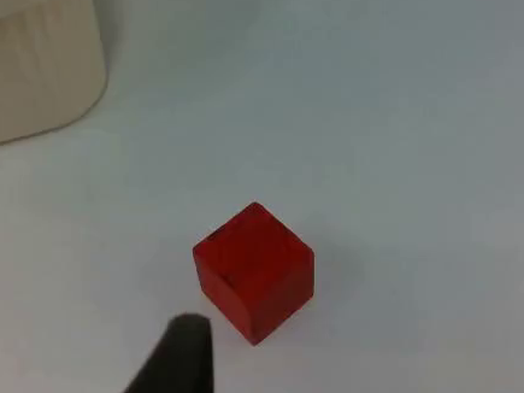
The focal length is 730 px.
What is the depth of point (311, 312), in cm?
43.1
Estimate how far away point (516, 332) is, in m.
0.411
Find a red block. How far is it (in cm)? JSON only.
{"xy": [254, 271], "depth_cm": 39.0}
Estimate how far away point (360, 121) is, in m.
0.532
